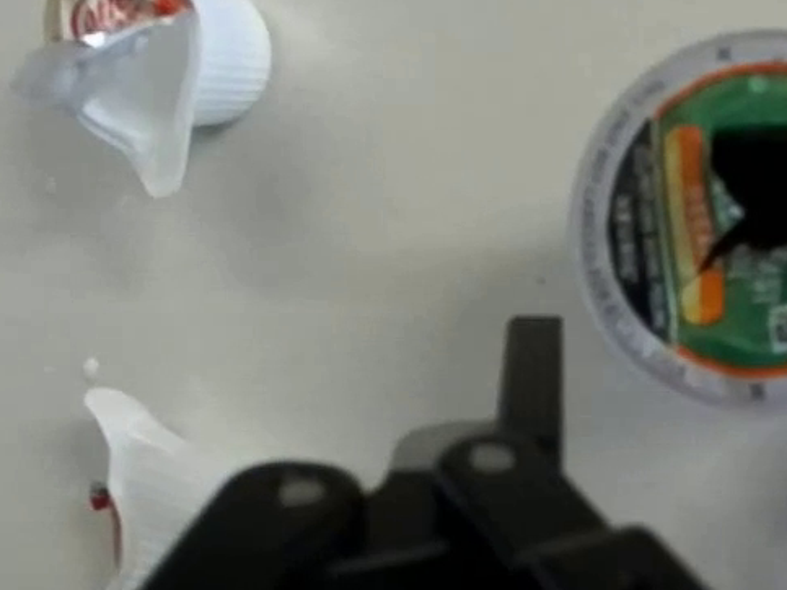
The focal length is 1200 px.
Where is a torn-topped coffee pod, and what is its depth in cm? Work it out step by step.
Pixel: (776, 274)
Endpoints: (762, 31), (762, 408)
Span in the image = 408 - 31 = 377 px
Physical span: about 4.8 cm
Depth = focal length * physical span / span in the image = 1200 * 4.8 / 377 = 15.3 cm
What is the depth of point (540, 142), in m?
0.211
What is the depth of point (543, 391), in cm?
14.1
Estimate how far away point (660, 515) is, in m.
0.204
